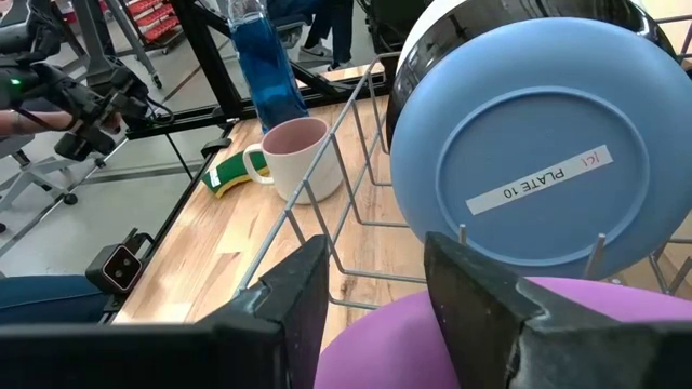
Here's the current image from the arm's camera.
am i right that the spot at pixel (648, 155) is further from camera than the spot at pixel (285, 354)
yep

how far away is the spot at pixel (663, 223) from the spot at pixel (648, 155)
4.3 cm

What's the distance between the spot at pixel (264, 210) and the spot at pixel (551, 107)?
40.3 cm

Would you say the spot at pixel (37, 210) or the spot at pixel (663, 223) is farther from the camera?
the spot at pixel (37, 210)

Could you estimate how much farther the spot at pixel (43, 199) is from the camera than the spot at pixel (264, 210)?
207.9 cm

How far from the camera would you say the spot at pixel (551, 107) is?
20.1 cm

